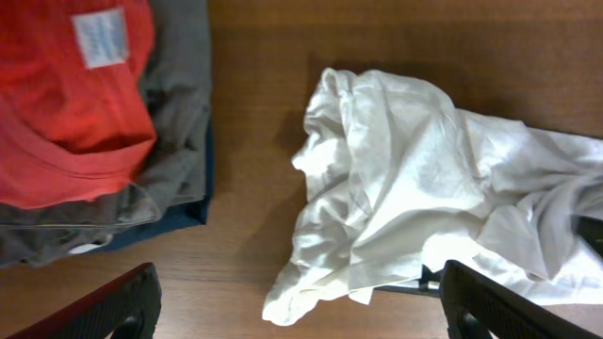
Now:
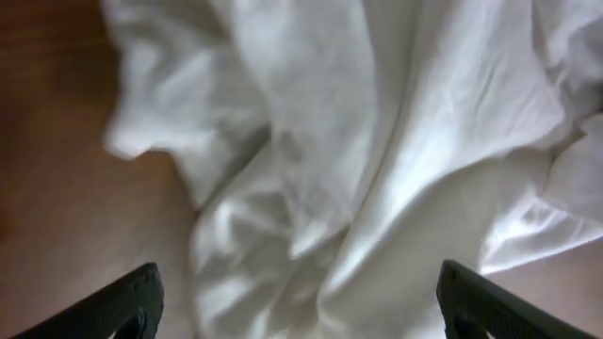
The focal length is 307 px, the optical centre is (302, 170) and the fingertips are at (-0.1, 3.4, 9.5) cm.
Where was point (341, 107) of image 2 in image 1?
[376, 165]
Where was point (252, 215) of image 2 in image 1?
[331, 209]
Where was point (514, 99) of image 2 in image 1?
[451, 182]
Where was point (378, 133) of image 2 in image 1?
[387, 177]
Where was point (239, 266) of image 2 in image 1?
[319, 230]
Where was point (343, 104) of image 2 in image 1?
[378, 164]
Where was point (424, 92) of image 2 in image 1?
[404, 164]
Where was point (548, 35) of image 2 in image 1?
[476, 162]
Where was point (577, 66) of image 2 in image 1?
[495, 181]
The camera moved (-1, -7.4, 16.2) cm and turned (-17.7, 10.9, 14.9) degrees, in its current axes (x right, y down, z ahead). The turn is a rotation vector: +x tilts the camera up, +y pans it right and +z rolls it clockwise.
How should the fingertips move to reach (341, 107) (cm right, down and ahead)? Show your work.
Same point in image 1: (376, 165)
Lens distortion: small
Corrected for the turn = (376, 165) rotated by (17.7, -10.9, -14.9) degrees = (303, 56)
Disparity in y = 56 - 107 = -51 px
Pixels from centre = 56 - 170 = -114 px
Depth = (focal length * move down - pixels from centre * move ahead) / disparity = (307 * (-7.4) - (-114) * 16.2) / (-51) = (-2271.8 - (-1846.8)) / (-51) = -425 / (-51) = 8.3 cm
Right of the camera = (x - centre x) * depth / focal length = (341 - 302) * 8.3 / 307 = 1.1 cm
Down from the camera = (y - centre y) * depth / focal length = (107 - 170) * 8.3 / 307 = -1.7 cm
Offset = (right, down, depth) - fingertips = (1.1, -1.7, 8.3) - (-0.1, 3.4, 9.5) = (1.2, -5.1, -1.2) cm
Would the fingertips close on that exact spot? no
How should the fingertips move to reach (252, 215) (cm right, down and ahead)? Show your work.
Same point in image 1: (331, 209)
Lens distortion: small
Corrected for the turn = (331, 209) rotated by (17.7, -10.9, -14.9) degrees = (269, 113)
Disparity in y = 113 - 215 = -102 px
Pixels from centre = 113 - 170 = -57 px
Depth = (focal length * move down - pixels from centre * move ahead) / disparity = (307 * (-7.4) - (-57) * 16.2) / (-102) = (-2271.8 - (-923.4)) / (-102) = -1348.4 / (-102) = 13.2 cm
Right of the camera = (x - centre x) * depth / focal length = (252 - 302) * 13.2 / 307 = -2.1 cm
Down from the camera = (y - centre y) * depth / focal length = (215 - 170) * 13.2 / 307 = 1.9 cm
Offset = (right, down, depth) - fingertips = (-2.1, 1.9, 13.2) - (-0.1, 3.4, 9.5) = (-2.0, -1.5, 3.7) cm
Would the fingertips close on that exact spot? no
